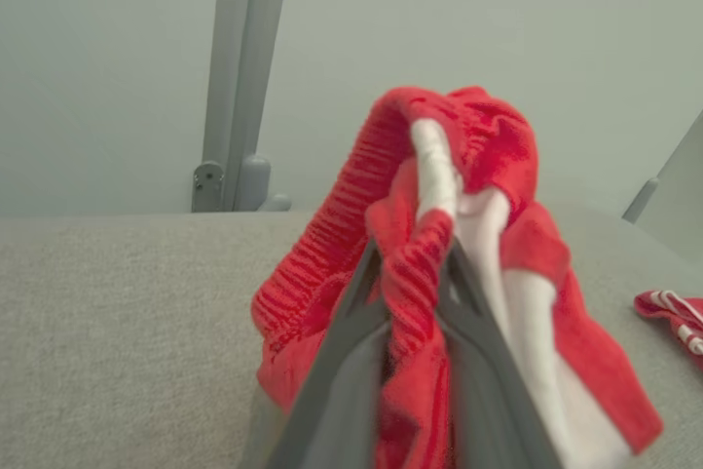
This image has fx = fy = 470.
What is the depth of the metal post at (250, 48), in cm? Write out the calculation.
True size ~ 7.0 cm
Opposite edges: (213, 44), (274, 51)
Size in the image = sqrt((274 - 213)**2 + (51 - 44)**2) = 61 px
Depth = focal length * true size / size in the image = 470 * 7.0 / 61 = 53.9 cm
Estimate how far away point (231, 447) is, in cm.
21.1
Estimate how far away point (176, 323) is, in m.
0.258
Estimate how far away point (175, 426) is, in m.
0.211
